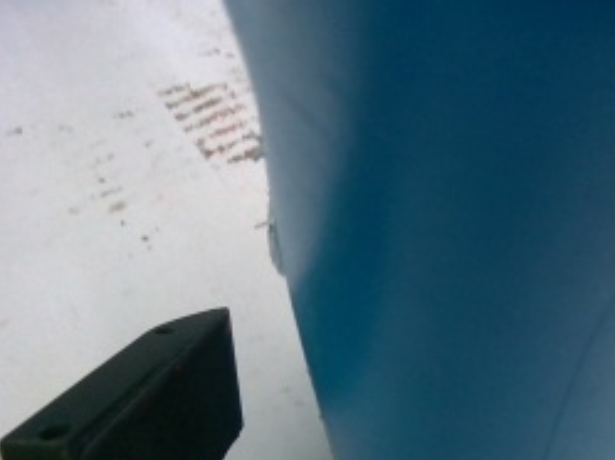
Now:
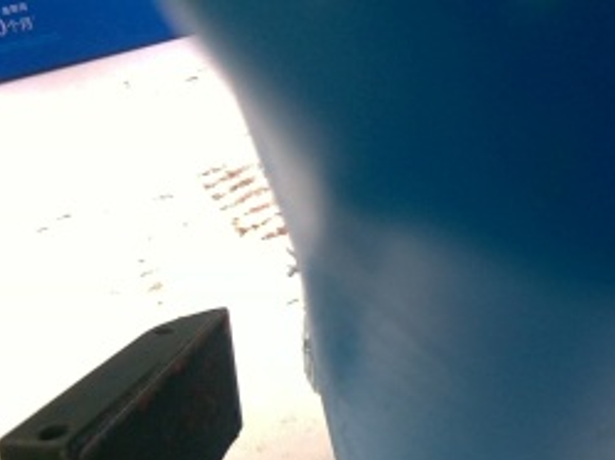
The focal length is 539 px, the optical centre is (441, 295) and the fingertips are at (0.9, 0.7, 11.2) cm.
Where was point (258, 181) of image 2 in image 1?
[224, 102]
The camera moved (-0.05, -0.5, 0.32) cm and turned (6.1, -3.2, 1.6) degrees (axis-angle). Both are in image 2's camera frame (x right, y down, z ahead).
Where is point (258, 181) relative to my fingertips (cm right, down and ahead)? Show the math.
Same point in image 1: (224, 102)
Lens distortion: small
With the camera's turn undone = (224, 102) rotated by (-6.1, 3.2, -1.6) degrees = (260, 173)
Disparity in y = 173 - 181 = -8 px, too small to triangulate
Estimated depth ~ 26.4 cm
Right of the camera = (x - centre x) * depth / focal length = (258 - 441) * 26.4 / 539 = -9.0 cm
Down from the camera = (y - centre y) * depth / focal length = (181 - 295) * 26.4 / 539 = -5.6 cm
Offset = (right, down, depth) - fingertips = (-9.0, -5.6, 26.4) - (0.9, 0.7, 11.2) = (-9.9, -6.3, 15.2) cm
If I closed now, would that point be between the fingertips? no
